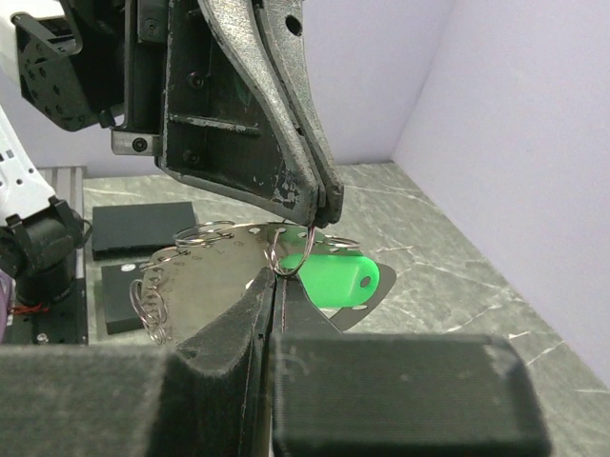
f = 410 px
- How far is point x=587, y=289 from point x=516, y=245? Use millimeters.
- 138 mm
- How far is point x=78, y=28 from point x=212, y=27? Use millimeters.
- 151 mm
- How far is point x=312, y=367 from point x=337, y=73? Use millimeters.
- 873 mm
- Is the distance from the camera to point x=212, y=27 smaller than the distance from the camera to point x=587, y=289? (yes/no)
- Yes
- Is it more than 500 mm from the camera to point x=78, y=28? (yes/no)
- No
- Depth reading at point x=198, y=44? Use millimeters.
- 156 mm
